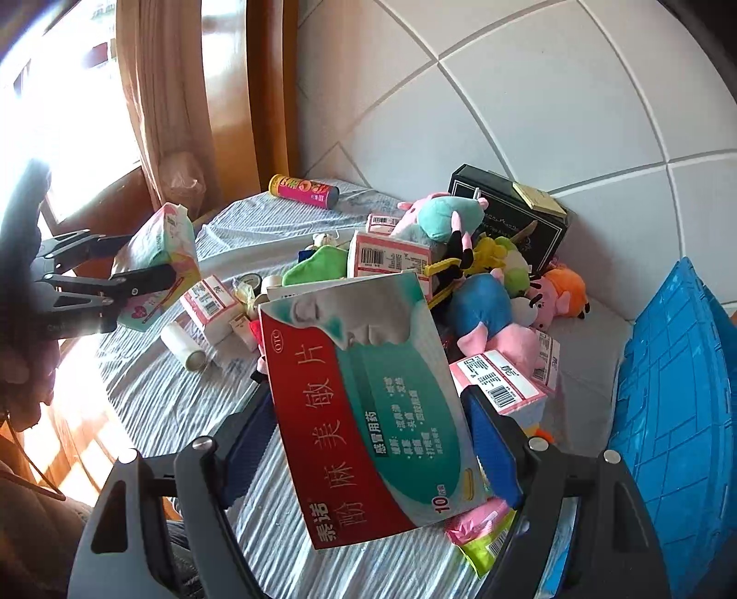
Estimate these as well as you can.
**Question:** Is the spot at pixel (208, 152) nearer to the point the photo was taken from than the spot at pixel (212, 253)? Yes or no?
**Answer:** No

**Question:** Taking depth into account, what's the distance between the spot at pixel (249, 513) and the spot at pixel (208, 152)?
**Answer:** About 162.2 centimetres

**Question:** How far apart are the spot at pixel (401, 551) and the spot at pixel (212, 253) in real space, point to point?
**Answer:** About 72.2 centimetres

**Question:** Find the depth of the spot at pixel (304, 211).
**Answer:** About 74.5 centimetres

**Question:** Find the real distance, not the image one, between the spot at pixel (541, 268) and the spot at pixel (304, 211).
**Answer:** About 63.5 centimetres

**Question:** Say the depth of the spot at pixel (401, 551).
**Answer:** About 27.4 centimetres

